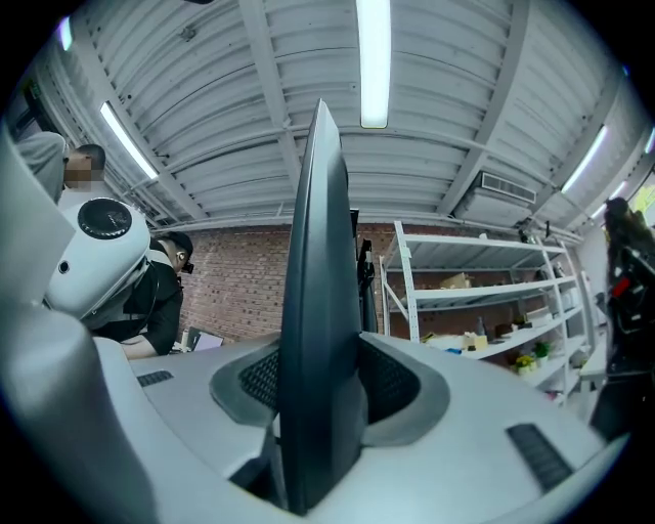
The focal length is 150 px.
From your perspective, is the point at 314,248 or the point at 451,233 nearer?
the point at 314,248

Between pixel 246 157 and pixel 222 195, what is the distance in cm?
89.0

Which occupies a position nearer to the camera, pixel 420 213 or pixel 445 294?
pixel 445 294

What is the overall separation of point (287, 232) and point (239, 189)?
984 millimetres

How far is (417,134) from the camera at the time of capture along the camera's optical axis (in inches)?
45.72

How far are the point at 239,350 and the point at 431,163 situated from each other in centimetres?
214.6

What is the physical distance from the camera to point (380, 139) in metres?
1.290

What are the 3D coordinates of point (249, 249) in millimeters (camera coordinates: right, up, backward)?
(-1057, 136, -1919)

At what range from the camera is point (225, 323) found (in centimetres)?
148.1

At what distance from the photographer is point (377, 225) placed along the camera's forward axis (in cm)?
190.9

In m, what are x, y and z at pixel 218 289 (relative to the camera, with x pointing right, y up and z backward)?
(-1.383, -0.373, -1.682)

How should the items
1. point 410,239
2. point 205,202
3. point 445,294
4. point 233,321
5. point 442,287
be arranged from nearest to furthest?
point 445,294
point 410,239
point 442,287
point 233,321
point 205,202

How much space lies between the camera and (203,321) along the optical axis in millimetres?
1495

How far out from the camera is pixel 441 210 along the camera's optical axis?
73.29 inches

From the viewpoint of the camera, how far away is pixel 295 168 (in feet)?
4.985

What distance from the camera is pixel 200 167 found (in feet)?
5.079

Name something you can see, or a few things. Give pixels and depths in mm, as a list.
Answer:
- screen (319, 255): 93 mm

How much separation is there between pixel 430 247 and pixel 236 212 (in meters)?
2.794
